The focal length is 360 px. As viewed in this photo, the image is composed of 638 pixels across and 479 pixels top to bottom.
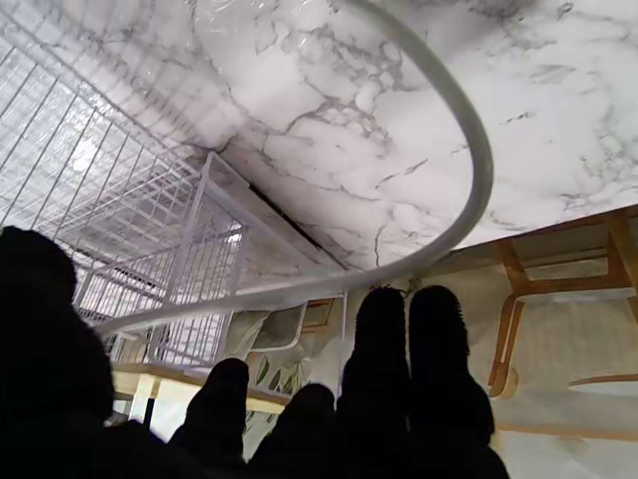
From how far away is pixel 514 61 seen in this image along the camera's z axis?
220 millimetres

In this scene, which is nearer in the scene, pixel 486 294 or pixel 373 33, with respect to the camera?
pixel 373 33

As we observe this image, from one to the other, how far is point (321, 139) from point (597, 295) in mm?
434

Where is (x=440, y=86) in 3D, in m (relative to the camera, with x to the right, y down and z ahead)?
(0.070, -0.089, 0.225)

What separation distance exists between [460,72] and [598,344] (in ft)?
1.342

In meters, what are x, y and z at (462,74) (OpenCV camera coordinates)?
(0.083, -0.096, 0.229)

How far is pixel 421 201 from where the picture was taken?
339mm

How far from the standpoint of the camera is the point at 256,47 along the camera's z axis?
0.717 ft

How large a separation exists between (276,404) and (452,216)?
0.771ft

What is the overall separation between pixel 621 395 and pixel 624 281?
0.142 meters

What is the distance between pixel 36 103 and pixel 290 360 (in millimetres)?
665

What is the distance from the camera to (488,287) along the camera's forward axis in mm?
591

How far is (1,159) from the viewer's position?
1.059 ft

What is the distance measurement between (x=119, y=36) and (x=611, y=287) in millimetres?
589

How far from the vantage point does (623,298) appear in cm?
47.8

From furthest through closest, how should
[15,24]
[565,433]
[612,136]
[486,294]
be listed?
[486,294], [565,433], [612,136], [15,24]

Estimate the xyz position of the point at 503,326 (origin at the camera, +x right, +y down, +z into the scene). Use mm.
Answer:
(259, 125, 544)

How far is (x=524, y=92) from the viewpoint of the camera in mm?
236

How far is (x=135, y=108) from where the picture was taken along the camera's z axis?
0.265m

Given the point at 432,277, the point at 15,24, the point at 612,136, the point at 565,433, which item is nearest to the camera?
the point at 15,24

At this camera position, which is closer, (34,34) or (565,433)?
(34,34)

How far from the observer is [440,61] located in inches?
8.42

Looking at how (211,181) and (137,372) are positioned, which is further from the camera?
(211,181)
